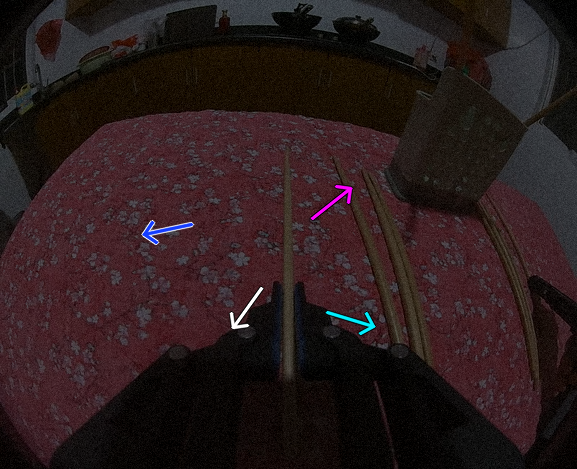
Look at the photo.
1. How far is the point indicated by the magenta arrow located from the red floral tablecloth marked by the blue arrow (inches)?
around 7.3 in
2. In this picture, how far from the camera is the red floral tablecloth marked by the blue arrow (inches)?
around 5.7 in
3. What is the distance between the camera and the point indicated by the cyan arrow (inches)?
around 4.9 in
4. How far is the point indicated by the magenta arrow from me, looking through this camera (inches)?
around 8.0 in
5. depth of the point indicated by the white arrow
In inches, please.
around 4.5 in
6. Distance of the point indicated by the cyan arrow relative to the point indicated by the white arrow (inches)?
around 3.3 in
